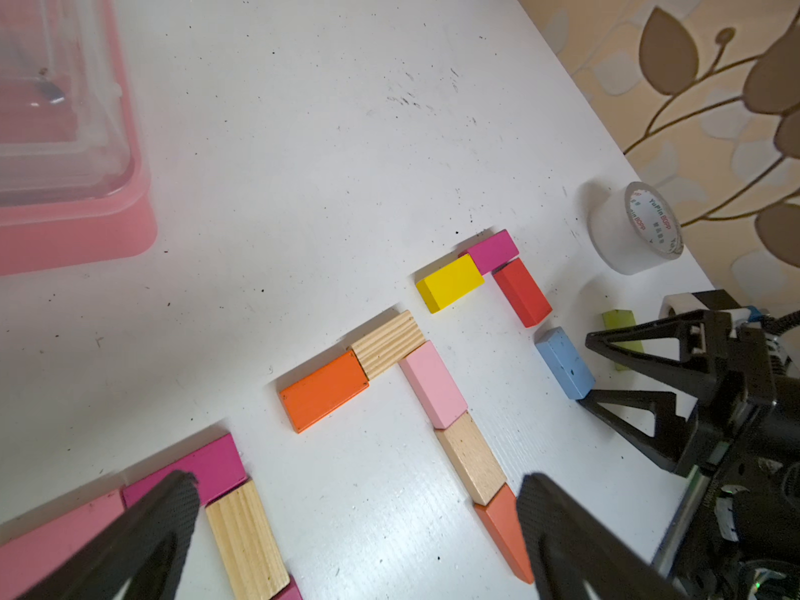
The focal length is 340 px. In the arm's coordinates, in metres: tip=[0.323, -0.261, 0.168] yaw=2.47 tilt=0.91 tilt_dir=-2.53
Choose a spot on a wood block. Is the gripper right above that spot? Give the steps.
Wood block: pixel (259, 578)
Going straight down, the gripper lands at: (283, 464)
Gap right in the image ≈ -0.010 m
Gap up in the image ≈ -0.054 m
Image right, in the arm's axes = (cos(yaw), sin(yaw)) = (cos(2.47), sin(2.47)) = (-0.783, 0.622)
Image up, in the arm's axes = (-sin(yaw), cos(yaw)) = (-0.622, -0.783)
Move = gap right · image right + gap up · image up = -0.010 · (-0.783, 0.622) + (-0.054) · (-0.622, -0.783) = (0.041, 0.036) m
Target = tip + move = (0.323, -0.261) + (0.041, 0.036) = (0.364, -0.225) m
Distance to move = √(0.041² + 0.036²) = 0.055 m
Lined up (within 0.02 m)? 0.055 ≥ 0.02, so no
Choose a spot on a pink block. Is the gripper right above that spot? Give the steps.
Pink block: pixel (429, 378)
Going straight down, the gripper lands at: (283, 464)
Gap right in the image ≈ 0.106 m
Gap up in the image ≈ 0.058 m
Image right, in the arm's axes = (cos(yaw), sin(yaw)) = (cos(2.47), sin(2.47)) = (-0.783, 0.622)
Image up, in the arm's axes = (-sin(yaw), cos(yaw)) = (-0.622, -0.783)
Move = gap right · image right + gap up · image up = 0.106 · (-0.783, 0.622) + 0.058 · (-0.622, -0.783) = (-0.119, 0.021) m
Target = tip + move = (0.323, -0.261) + (-0.119, 0.021) = (0.204, -0.240) m
Distance to move = √((-0.119)² + 0.021²) = 0.121 m
Lined up (within 0.02 m)? 0.121 ≥ 0.02, so no
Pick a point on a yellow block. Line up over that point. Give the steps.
Yellow block: pixel (456, 278)
Going straight down, the gripper lands at: (283, 464)
Gap right in the image ≈ 0.139 m
Gap up in the image ≈ 0.143 m
Image right, in the arm's axes = (cos(yaw), sin(yaw)) = (cos(2.47), sin(2.47)) = (-0.783, 0.622)
Image up, in the arm's axes = (-sin(yaw), cos(yaw)) = (-0.622, -0.783)
Move = gap right · image right + gap up · image up = 0.139 · (-0.783, 0.622) + 0.143 · (-0.622, -0.783) = (-0.198, -0.026) m
Target = tip + move = (0.323, -0.261) + (-0.198, -0.026) = (0.125, -0.287) m
Distance to move = √((-0.198)² + (-0.026)²) = 0.200 m
Lined up already (within 0.02 m)? 0.200 ≥ 0.02, so no
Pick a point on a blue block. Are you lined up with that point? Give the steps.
Blue block: pixel (569, 369)
Going straight down, the gripper lands at: (283, 464)
Gap right in the image ≈ 0.262 m
Gap up in the image ≈ 0.075 m
Image right, in the arm's axes = (cos(yaw), sin(yaw)) = (cos(2.47), sin(2.47)) = (-0.783, 0.622)
Image up, in the arm's axes = (-sin(yaw), cos(yaw)) = (-0.622, -0.783)
Move = gap right · image right + gap up · image up = 0.262 · (-0.783, 0.622) + 0.075 · (-0.622, -0.783) = (-0.252, 0.104) m
Target = tip + move = (0.323, -0.261) + (-0.252, 0.104) = (0.071, -0.157) m
Distance to move = √((-0.252)² + 0.104²) = 0.273 m
Lined up (within 0.02 m)? 0.273 ≥ 0.02, so no
